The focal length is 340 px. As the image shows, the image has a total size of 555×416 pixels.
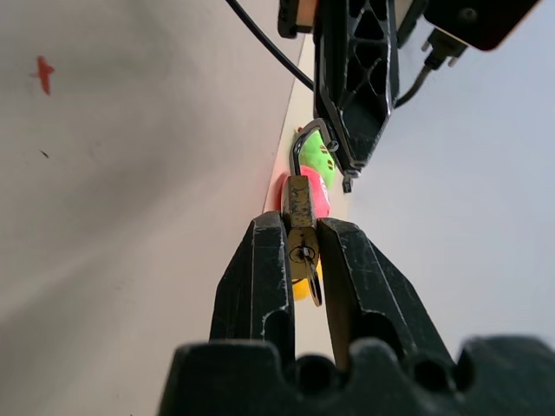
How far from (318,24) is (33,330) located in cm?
17.5

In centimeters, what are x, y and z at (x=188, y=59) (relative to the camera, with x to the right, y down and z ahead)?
(-6.5, -10.8, 25.3)

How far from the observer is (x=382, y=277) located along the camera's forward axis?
68mm

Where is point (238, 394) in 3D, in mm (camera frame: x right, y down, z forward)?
(-5, 27, 48)

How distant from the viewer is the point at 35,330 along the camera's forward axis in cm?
15.0

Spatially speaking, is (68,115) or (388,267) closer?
(388,267)

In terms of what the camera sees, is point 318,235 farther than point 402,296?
Yes

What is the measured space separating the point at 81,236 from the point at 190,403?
0.499 feet

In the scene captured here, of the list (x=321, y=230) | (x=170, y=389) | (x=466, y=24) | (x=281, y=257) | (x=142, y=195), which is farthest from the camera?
(x=142, y=195)

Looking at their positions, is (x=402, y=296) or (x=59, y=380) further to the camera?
(x=59, y=380)

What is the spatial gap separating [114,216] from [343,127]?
0.459 ft

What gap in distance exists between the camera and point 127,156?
19.9 cm

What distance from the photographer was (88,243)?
0.576ft

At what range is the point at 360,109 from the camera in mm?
113

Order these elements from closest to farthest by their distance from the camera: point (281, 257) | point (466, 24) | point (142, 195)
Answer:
point (281, 257), point (466, 24), point (142, 195)

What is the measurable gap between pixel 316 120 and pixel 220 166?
177mm

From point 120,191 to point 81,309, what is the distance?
65 mm

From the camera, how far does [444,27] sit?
157 millimetres

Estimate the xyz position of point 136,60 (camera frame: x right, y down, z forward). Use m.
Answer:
(-0.084, -0.087, 0.206)

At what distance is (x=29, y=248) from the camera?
0.149 meters

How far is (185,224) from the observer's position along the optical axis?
0.802 ft

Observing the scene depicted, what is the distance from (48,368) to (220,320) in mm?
142

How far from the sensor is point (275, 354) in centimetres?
5.6
